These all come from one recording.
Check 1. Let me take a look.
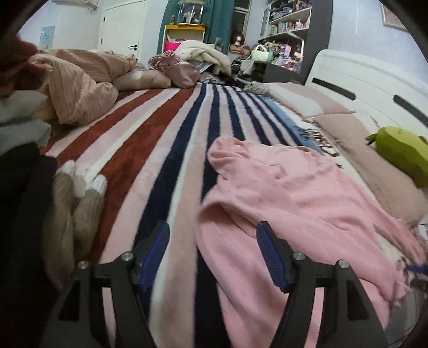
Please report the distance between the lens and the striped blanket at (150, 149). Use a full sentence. Judging by eye, the striped blanket at (150, 149) is 30.0 centimetres from the camera.
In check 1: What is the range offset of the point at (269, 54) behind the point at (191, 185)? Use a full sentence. Seen from the camera, the point at (269, 54) lies further off than the point at (191, 185) by about 83.1 centimetres.
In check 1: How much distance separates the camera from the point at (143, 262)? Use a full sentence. The range from the camera to the point at (143, 262) is 7.1 centimetres.
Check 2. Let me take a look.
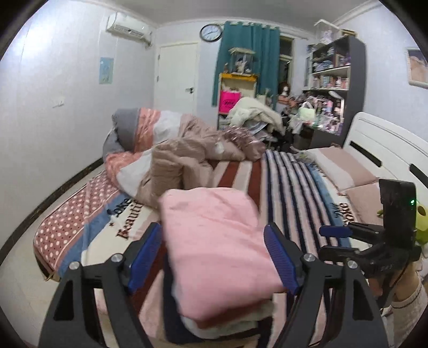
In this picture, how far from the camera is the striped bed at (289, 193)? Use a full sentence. The range from the camera to the striped bed at (289, 193) is 84.3 centimetres.
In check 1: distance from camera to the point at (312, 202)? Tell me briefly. The depth of the point at (312, 202) is 23.3 centimetres.
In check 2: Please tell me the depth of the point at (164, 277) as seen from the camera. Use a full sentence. The range from the camera to the point at (164, 277) is 39.2 centimetres.
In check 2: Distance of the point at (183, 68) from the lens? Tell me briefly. The point at (183, 68) sits 261.7 centimetres from the camera.
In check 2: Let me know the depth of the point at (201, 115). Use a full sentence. The estimated depth of the point at (201, 115) from the camera is 303.1 centimetres.
